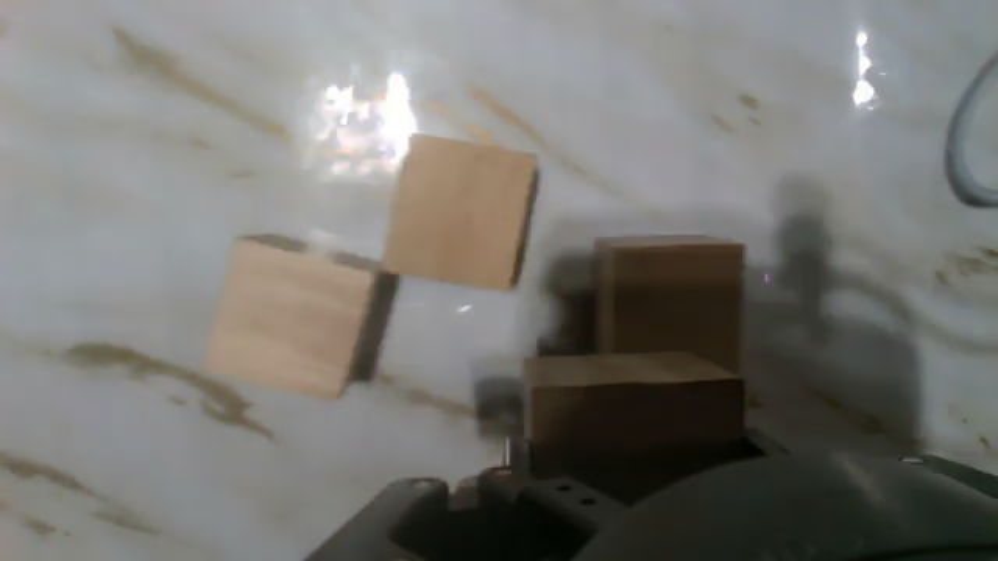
1. Say the depth of the block at <462, 203>.
0.281 meters
2. What width must the gripper clear to close on the block at <462, 203>?
0.053 meters
